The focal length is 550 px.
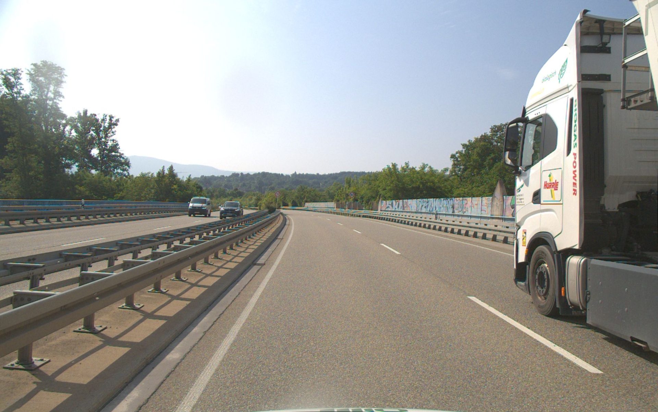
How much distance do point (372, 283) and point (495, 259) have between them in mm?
6626

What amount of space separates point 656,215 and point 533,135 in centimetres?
204

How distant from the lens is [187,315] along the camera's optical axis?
7.18m

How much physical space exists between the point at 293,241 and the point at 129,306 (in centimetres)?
1474

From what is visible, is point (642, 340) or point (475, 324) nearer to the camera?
point (642, 340)

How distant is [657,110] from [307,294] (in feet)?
19.1

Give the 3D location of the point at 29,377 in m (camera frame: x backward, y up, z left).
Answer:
(-4.49, -1.35, 2.48)

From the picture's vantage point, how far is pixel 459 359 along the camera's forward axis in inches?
220

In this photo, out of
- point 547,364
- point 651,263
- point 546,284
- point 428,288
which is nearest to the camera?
point 547,364

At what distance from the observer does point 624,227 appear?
6244 mm

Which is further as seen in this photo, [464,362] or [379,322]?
[379,322]

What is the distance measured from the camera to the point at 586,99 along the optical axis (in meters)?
7.05

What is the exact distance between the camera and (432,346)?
20.0 ft

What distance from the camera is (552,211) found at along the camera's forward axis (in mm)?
7860

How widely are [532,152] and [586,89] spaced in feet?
3.84

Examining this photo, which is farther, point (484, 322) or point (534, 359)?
point (484, 322)

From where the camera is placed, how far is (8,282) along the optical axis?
6.23 metres

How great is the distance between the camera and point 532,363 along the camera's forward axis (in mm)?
5385

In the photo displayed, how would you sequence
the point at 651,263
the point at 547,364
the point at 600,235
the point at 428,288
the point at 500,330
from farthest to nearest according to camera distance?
the point at 428,288, the point at 500,330, the point at 600,235, the point at 651,263, the point at 547,364

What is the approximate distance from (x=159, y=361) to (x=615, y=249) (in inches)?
198

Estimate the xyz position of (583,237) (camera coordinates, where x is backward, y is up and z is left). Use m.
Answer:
(-6.93, -0.42, -3.12)

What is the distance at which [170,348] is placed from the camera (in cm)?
578

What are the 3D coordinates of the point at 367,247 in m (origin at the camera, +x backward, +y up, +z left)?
(-19.63, -1.50, -1.18)
